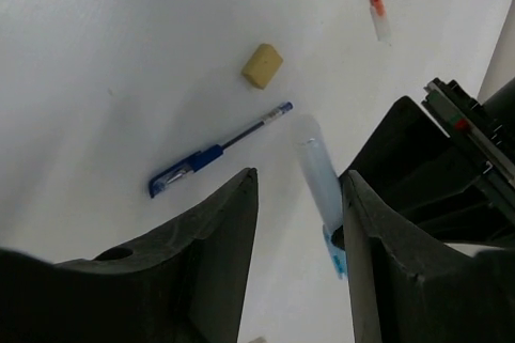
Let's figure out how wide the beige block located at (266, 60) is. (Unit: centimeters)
~2.4 centimeters
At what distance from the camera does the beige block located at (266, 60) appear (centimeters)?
~35.0 centimeters
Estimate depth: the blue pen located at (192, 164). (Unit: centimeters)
~32.3 centimeters
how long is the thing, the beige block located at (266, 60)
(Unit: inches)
~1.4 inches
